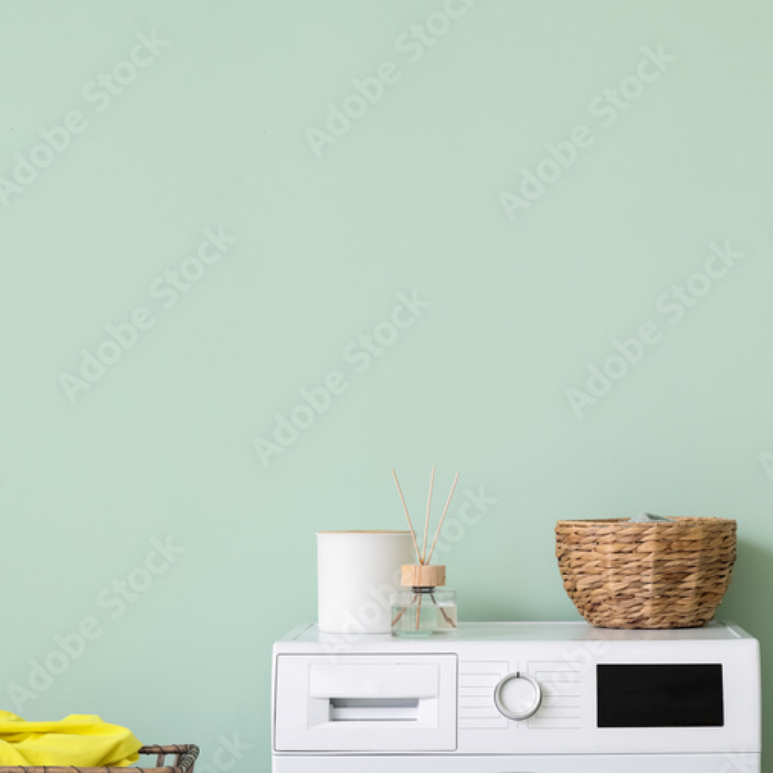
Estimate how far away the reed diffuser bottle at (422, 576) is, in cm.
194.3
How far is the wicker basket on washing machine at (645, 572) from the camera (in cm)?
189.8
